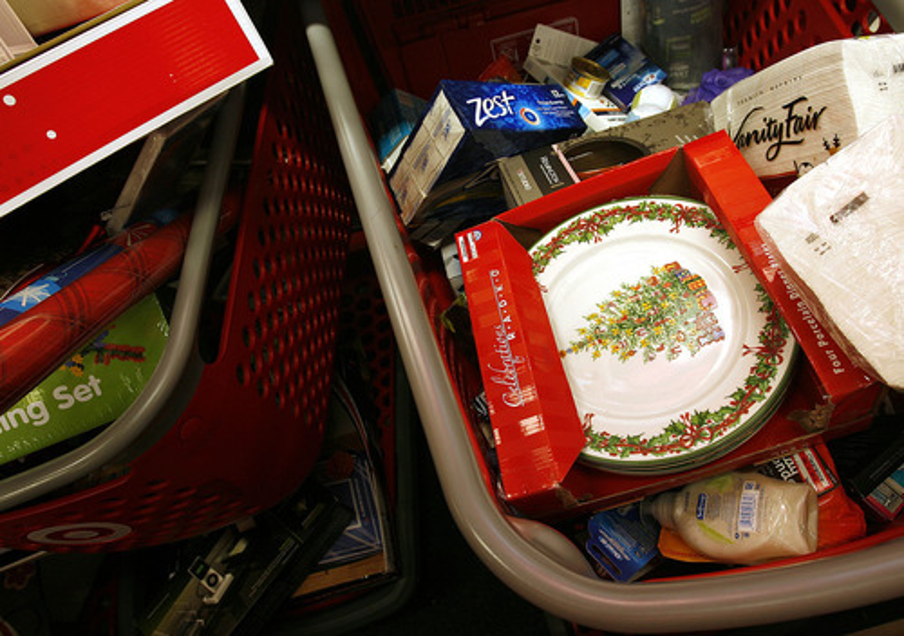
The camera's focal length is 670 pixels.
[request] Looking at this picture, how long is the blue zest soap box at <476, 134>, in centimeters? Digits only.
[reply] 21.0
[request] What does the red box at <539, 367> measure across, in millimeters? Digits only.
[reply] 276
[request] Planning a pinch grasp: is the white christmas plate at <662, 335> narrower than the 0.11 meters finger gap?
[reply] No
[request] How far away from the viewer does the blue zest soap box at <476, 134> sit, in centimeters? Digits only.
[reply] 68.2
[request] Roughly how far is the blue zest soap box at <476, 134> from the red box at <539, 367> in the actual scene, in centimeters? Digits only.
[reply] 25.7
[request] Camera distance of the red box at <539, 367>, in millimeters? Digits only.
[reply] 578
